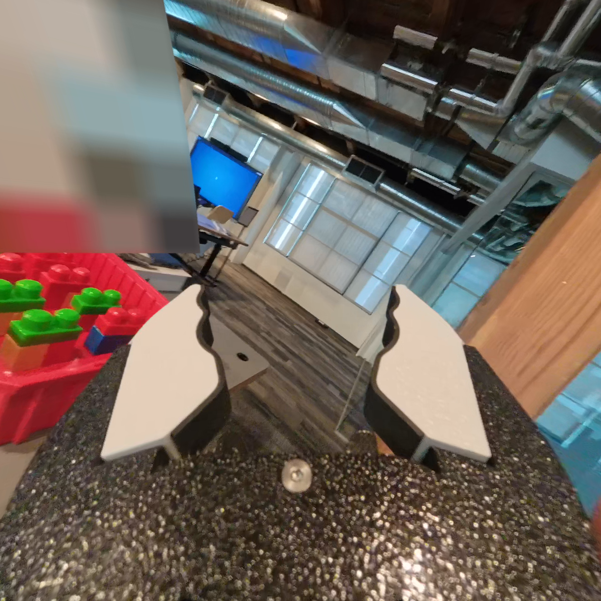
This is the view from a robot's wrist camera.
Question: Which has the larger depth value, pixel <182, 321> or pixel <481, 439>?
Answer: pixel <182, 321>

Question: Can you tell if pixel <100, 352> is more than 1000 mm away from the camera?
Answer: nope

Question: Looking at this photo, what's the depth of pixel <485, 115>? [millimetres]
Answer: approximately 2112 mm

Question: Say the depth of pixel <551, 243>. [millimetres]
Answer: approximately 512 mm

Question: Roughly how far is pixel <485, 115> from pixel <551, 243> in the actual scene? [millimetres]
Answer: approximately 2388 mm

